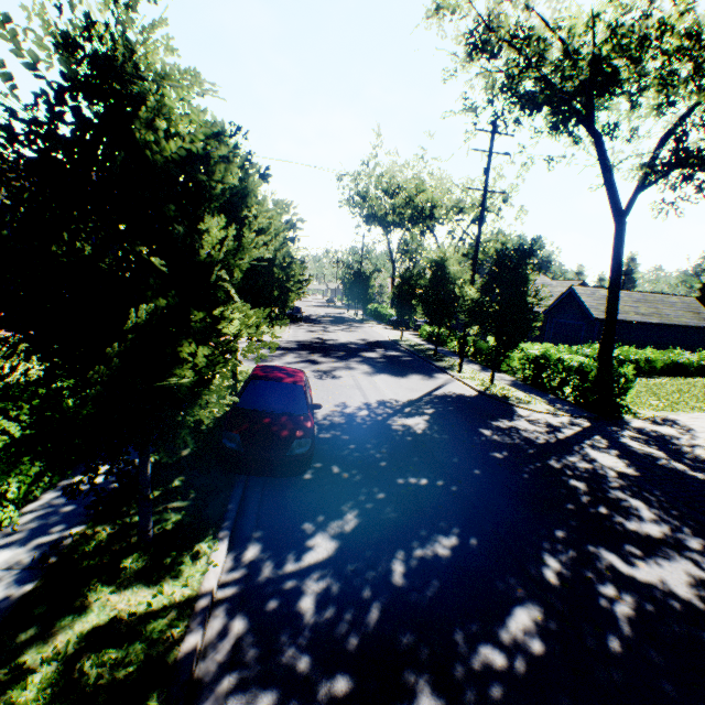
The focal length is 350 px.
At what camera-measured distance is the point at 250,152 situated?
5008 mm

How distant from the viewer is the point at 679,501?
7.53 m

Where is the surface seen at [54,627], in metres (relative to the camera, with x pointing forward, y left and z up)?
(3.75, 3.17, -2.93)

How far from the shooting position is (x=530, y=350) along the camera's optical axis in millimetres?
16984

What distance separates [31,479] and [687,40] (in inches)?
1031

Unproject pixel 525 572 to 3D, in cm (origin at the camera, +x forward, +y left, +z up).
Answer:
(522, -257, -325)

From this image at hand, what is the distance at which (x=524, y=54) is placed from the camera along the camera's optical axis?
16797 mm

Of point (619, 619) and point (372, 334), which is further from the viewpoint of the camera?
point (372, 334)

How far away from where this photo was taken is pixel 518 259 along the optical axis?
1469 cm

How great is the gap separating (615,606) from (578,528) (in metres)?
1.74

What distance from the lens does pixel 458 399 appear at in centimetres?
1402

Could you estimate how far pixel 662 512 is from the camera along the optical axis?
709 centimetres

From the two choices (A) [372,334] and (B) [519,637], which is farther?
(A) [372,334]

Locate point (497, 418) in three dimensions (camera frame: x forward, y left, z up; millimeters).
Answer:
(12078, -4963, -2246)

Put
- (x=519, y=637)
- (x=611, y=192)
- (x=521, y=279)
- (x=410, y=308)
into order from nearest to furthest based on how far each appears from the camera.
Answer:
1. (x=519, y=637)
2. (x=521, y=279)
3. (x=611, y=192)
4. (x=410, y=308)

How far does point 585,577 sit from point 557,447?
5342 millimetres

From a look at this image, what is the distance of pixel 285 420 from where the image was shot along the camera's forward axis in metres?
7.48

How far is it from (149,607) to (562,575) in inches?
219

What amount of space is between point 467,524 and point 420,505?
2.93 feet

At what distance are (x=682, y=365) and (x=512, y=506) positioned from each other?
2490 centimetres

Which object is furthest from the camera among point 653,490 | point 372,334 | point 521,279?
point 372,334

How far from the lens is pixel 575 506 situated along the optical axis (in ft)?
23.2
